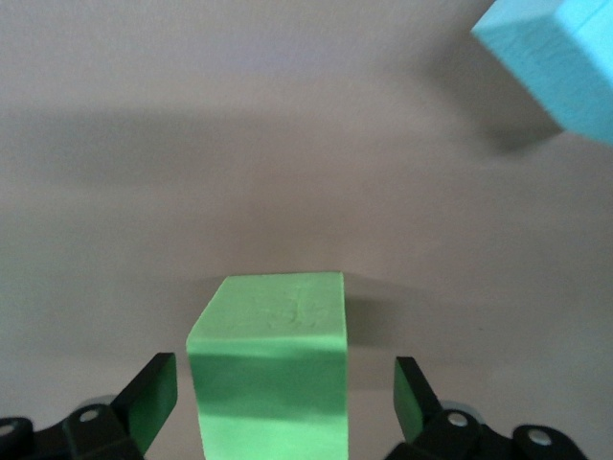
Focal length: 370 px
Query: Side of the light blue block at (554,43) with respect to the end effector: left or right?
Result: Right, as far as I can tell.
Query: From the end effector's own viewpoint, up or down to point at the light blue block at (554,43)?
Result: Direction: up.
